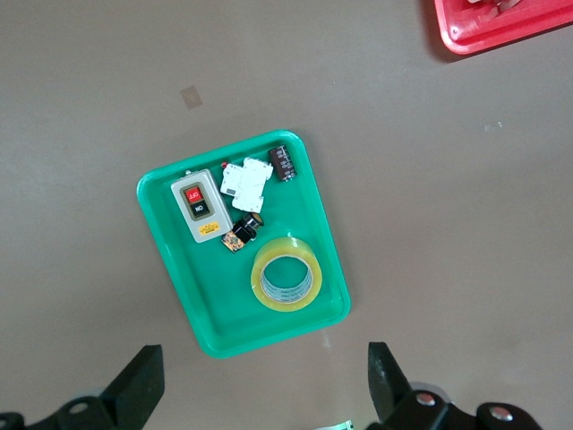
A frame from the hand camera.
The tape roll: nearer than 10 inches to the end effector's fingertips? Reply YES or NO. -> NO
